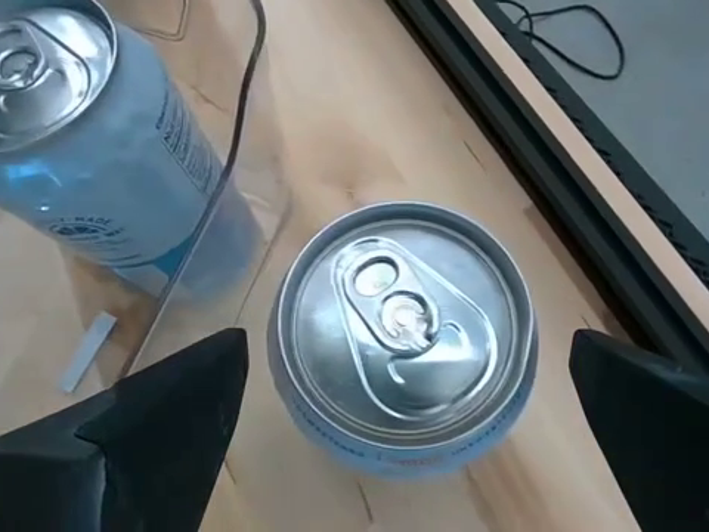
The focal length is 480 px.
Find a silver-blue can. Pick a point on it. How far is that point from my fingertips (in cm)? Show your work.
Where the fingertips would meet: pixel (409, 349), depth: about 10.9 cm
Silver-blue can: pixel (405, 334), depth: about 9.8 cm
Ahead = object depth - fingertip depth = 9.8 - 10.9 = -1.1 cm
Right of the fingertips: about -0.2 cm
Down from the fingertips: about -0.5 cm
Straight-line distance = sqrt(ahead^2 + right^2 + down^2) = sqrt((-1.1)^2 + (-0.2)^2 + (-0.5)^2) = 1.2 cm
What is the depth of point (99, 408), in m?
0.066
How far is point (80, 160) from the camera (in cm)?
12.5
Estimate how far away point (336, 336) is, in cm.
9.9
